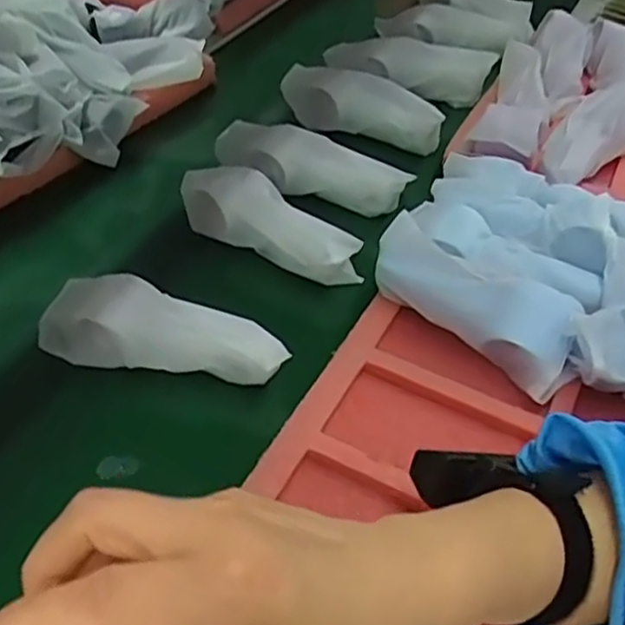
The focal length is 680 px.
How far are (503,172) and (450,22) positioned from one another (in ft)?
1.149

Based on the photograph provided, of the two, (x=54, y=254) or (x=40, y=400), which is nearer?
(x=40, y=400)

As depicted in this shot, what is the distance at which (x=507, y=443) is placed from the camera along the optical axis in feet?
1.589

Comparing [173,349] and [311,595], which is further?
[173,349]

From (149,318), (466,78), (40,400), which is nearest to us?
(149,318)

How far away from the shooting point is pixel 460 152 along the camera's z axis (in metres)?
0.674

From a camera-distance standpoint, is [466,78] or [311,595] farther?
[466,78]

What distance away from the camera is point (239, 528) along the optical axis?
0.760 ft

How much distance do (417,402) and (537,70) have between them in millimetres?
436

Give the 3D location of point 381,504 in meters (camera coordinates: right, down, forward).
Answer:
(0.046, 0.127, 0.449)

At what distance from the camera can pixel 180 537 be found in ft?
0.746

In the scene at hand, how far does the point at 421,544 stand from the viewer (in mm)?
273

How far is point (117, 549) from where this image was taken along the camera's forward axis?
22.9cm

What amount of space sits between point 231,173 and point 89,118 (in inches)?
7.42

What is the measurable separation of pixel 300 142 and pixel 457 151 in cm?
15.6

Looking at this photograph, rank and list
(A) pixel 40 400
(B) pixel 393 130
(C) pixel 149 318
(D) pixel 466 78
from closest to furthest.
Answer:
(C) pixel 149 318
(A) pixel 40 400
(B) pixel 393 130
(D) pixel 466 78

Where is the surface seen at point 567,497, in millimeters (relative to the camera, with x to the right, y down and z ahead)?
(124, 90, 329)

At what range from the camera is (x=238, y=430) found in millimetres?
562

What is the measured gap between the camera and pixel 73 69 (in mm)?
714

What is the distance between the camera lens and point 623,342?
466mm

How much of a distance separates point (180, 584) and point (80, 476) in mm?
346

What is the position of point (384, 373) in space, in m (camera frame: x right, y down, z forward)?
(0.055, 0.047, 0.521)

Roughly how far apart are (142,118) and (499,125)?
15.17 inches
